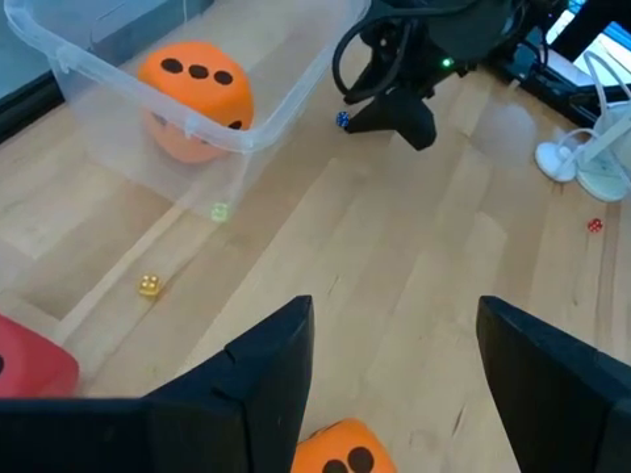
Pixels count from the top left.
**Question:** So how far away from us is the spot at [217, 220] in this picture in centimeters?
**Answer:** 42.6

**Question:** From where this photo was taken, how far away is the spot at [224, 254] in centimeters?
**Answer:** 41.2

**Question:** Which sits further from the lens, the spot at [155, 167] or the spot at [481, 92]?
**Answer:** spot at [481, 92]

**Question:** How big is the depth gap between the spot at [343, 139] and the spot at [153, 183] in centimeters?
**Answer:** 12.4

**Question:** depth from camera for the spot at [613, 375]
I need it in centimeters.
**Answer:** 6.2

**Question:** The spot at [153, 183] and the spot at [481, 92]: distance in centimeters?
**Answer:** 54.5

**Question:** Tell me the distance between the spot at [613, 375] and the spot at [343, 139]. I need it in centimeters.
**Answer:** 49.2

